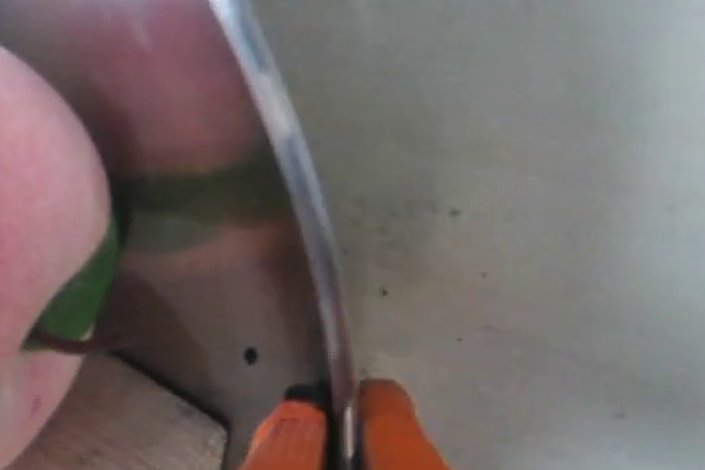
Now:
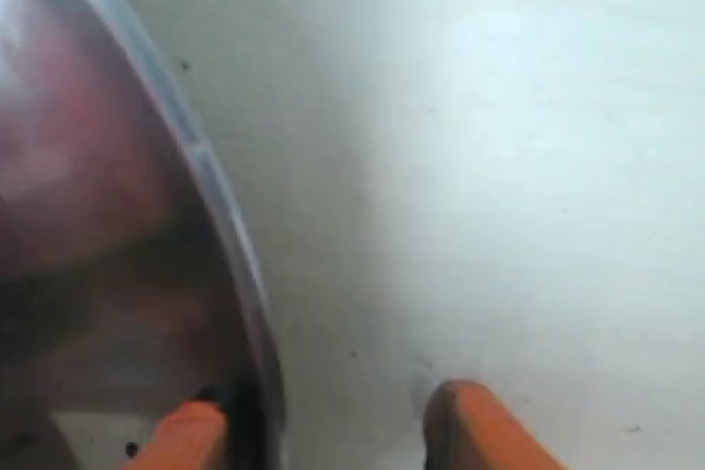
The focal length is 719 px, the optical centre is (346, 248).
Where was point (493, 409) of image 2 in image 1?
on the gripper
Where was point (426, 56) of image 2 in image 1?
out of view
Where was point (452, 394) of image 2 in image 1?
on the gripper
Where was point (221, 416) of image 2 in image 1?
on the gripper
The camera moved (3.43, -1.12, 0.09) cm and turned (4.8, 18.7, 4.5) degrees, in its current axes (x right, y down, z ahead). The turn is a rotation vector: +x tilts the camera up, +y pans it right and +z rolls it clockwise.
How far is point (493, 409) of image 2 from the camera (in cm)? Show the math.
Match in image 1: it moves with the camera, so can't triangulate
Estimated depth ≈ 10.7 cm
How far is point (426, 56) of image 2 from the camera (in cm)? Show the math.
Match in image 1: out of view, so can't triangulate
Estimated depth ≈ 12.2 cm
